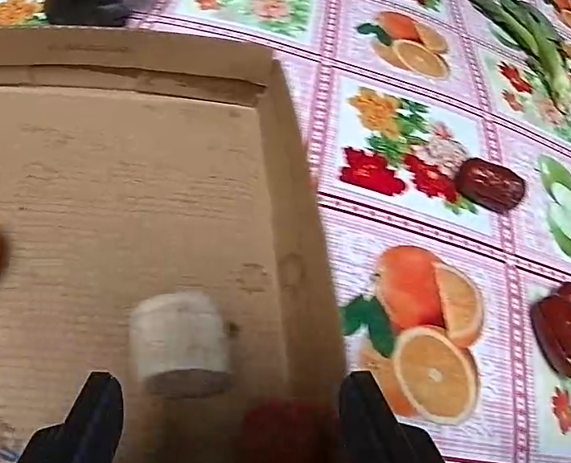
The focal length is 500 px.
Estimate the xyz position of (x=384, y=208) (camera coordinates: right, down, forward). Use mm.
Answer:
(53, -12, 261)

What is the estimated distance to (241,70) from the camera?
0.25 meters

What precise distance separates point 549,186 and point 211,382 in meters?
0.28

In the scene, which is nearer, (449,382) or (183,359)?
(183,359)

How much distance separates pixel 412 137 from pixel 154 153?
16.0 centimetres

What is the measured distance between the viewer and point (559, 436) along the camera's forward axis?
0.693 ft

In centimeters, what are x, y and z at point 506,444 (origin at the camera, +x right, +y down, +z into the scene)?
(10.7, 9.7, 20.2)

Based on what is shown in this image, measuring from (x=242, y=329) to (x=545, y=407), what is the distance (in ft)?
0.53

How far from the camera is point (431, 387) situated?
20.9 centimetres

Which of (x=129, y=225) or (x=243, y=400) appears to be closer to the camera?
(x=243, y=400)

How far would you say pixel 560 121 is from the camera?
1.226 feet

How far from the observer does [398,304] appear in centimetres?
22.9

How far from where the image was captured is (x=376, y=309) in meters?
0.23

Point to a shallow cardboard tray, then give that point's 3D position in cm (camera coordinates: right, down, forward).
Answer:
[303,179], at (0.8, -2.2, 21.4)

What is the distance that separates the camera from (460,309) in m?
0.24

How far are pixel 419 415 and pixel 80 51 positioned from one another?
240mm

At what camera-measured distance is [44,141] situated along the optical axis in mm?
219

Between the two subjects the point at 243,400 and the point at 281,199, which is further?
the point at 281,199
